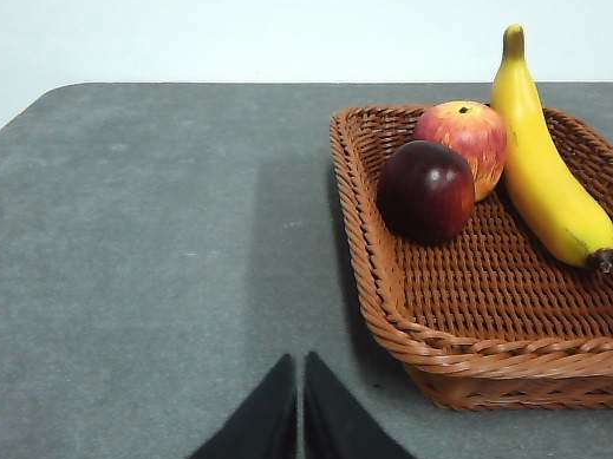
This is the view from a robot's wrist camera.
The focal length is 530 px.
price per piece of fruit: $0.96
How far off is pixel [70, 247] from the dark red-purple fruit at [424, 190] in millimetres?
241
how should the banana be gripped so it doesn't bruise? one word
gently
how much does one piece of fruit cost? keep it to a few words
$0.96 per piece
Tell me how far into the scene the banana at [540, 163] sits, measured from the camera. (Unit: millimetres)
374
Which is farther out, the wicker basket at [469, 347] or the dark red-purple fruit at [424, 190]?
dark red-purple fruit
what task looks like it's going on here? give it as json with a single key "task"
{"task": "picking fruit from or placing fruit into a basket"}
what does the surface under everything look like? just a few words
a plain dark grey tabletop
